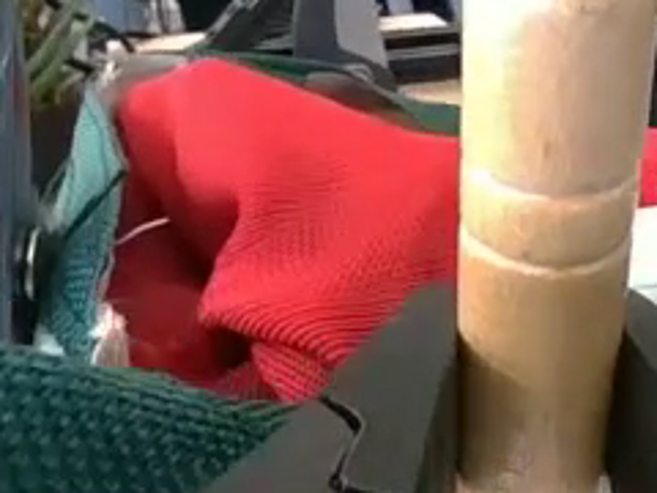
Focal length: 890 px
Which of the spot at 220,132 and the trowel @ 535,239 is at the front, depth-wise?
the trowel @ 535,239
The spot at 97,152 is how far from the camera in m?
0.185 metres
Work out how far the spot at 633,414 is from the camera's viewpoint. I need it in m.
0.089 metres
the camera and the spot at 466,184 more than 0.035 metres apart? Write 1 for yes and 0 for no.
1
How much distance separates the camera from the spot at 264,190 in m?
0.160 metres
